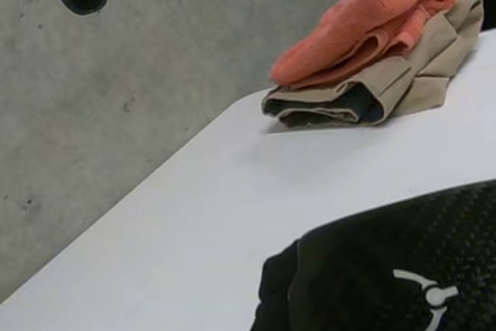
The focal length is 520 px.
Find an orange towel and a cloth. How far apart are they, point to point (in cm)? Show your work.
Orange towel: at (380, 21), depth ≈ 54.5 cm
Cloth: at (397, 86), depth ≈ 55.7 cm
Difference in the image plane ≈ 7.0 cm
Depth difference = 55.7 - 54.5 = 1.2 cm
Total distance = √(difference in the image plane² + depth difference²) = √(7.0² + 1.2²) = 7.1 cm
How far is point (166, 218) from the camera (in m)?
0.613
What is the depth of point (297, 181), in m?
0.546
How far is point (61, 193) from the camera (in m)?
0.689
